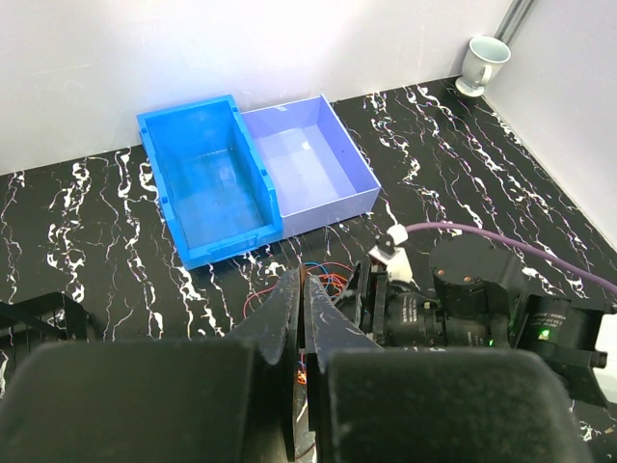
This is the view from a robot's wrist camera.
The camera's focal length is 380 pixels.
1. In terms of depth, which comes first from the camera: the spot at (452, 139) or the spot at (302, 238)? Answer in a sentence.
Pretty sure it's the spot at (302, 238).
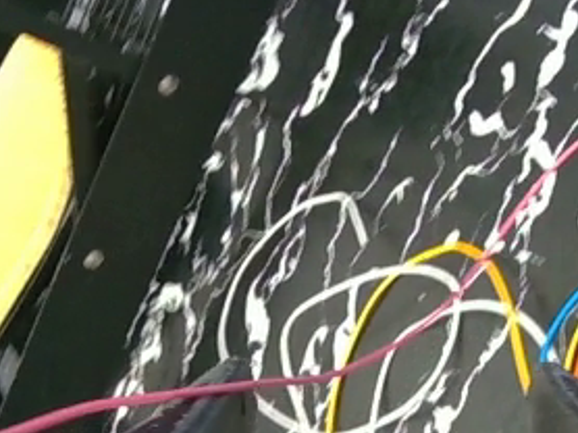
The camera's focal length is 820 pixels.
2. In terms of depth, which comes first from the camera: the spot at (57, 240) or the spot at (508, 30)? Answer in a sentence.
Pretty sure it's the spot at (508, 30).
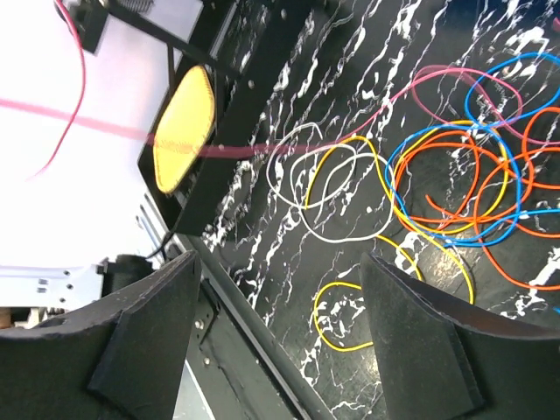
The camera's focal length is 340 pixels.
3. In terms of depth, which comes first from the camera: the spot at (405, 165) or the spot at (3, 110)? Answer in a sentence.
Pretty sure it's the spot at (405, 165).
